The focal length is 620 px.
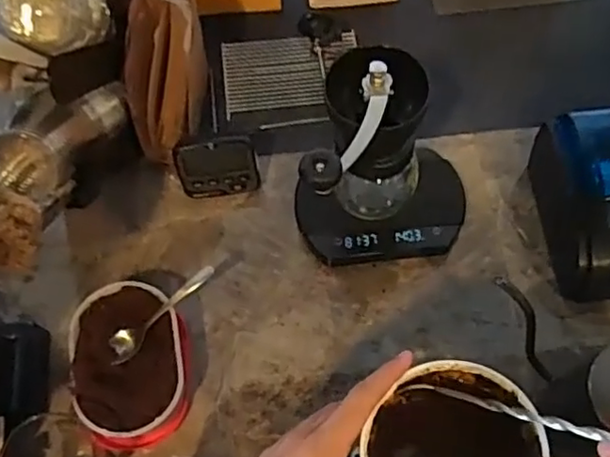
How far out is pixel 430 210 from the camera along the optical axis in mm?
643

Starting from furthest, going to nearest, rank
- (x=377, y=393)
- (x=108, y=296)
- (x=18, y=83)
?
(x=108, y=296) > (x=18, y=83) > (x=377, y=393)

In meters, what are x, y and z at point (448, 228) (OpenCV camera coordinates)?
(0.152, 0.002, 0.641)

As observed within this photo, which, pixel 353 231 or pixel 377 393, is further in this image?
pixel 353 231

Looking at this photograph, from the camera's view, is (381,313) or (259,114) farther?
(259,114)

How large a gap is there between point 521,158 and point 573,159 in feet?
0.34

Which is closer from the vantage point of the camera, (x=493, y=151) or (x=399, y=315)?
(x=399, y=315)

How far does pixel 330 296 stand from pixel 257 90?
244mm

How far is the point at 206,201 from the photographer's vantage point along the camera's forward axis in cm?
69.9

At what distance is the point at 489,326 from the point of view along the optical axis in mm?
613

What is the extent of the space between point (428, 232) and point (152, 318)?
29.0 centimetres

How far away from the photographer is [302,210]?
2.149 feet

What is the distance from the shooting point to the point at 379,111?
49.0 centimetres

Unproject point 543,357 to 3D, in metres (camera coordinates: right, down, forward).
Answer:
(0.238, 0.129, 0.585)

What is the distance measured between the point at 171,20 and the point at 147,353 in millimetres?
335

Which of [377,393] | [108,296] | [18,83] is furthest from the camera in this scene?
[108,296]

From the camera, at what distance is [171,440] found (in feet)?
1.90

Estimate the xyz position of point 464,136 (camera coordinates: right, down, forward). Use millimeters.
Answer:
(187, -104, 722)

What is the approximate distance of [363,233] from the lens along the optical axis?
0.65 metres

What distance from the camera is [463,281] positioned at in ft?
2.10

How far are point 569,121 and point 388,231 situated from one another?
20.7 cm

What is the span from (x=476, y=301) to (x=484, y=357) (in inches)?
2.40

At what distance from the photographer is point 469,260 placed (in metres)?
0.65
